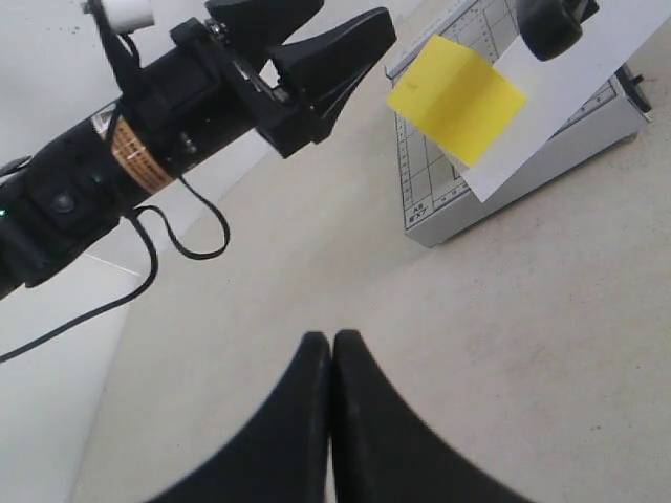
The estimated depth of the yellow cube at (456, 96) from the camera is 35.1 cm.
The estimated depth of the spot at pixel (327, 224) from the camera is 59.9 cm.
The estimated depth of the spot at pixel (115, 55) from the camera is 27.8 cm.
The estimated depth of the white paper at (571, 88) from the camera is 33.8 cm.
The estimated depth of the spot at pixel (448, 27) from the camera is 49.6 cm.
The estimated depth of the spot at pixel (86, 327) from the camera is 101.0 cm.
